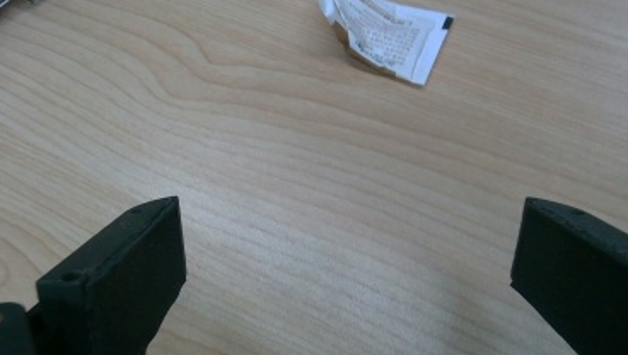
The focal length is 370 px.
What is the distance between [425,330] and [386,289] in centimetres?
1.7

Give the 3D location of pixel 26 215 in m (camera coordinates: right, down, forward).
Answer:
(-0.110, 0.015, 0.141)

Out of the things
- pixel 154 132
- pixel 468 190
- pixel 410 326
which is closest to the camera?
pixel 410 326

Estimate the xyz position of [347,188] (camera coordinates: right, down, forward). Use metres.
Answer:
(0.012, 0.004, 0.139)

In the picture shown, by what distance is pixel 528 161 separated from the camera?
0.462ft

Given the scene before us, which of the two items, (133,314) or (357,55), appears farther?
(357,55)

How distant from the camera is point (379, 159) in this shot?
145 mm

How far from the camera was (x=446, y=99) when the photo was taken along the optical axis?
15.7cm

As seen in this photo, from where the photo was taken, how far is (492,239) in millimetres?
126

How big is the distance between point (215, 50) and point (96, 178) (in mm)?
80

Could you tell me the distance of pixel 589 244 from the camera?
0.068 meters

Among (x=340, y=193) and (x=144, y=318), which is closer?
(x=144, y=318)

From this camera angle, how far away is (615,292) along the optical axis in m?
0.063

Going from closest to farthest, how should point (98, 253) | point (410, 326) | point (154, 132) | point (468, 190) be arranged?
point (98, 253)
point (410, 326)
point (468, 190)
point (154, 132)

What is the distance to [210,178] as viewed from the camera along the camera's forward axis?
0.145 m

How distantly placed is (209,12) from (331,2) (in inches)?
2.84

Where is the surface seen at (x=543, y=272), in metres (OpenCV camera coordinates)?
(0.050, 0.021, 0.080)

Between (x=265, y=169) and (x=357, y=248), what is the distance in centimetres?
4.7

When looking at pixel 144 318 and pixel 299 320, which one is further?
pixel 299 320

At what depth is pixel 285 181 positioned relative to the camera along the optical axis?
142 mm

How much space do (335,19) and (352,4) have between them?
0.075 ft

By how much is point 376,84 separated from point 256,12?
0.254 feet

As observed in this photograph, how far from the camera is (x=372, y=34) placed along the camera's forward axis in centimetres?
17.2
